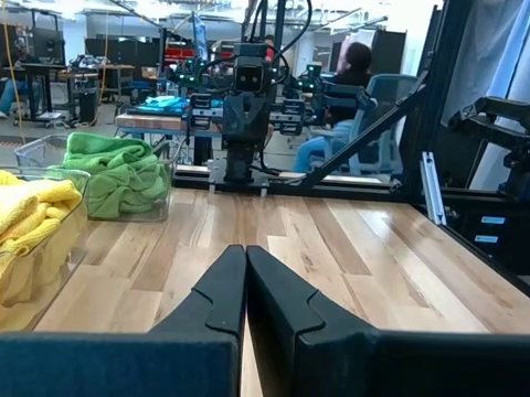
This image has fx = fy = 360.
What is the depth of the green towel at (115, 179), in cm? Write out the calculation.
True size ≈ 13.2 cm
Edges: (111, 217), (121, 139)
Size in the image = sqrt((121 - 111)^2 + (217 - 139)^2) = 79 px
Distance = focal length * true size / size in the image = 360 * 13.2 / 79 = 60.2 cm
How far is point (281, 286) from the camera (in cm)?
7.7
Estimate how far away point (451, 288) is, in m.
0.453
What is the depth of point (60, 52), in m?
4.906
